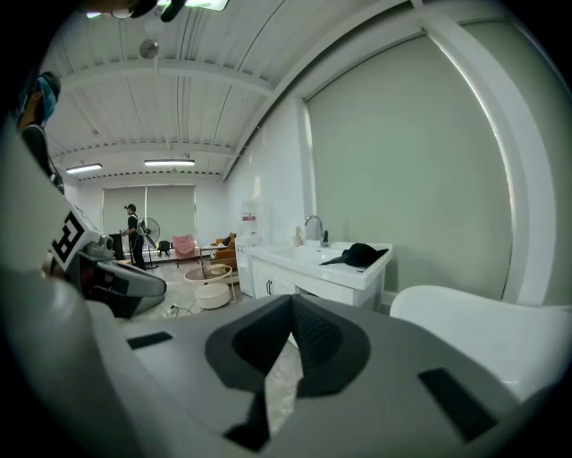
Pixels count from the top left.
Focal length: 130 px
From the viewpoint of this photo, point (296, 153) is 136 cm away.
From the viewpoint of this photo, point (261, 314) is 7 cm away.
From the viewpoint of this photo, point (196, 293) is 135 cm away.
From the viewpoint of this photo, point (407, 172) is 70 cm away.
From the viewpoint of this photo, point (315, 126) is 133 cm away.
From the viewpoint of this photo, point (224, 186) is 452 cm away.
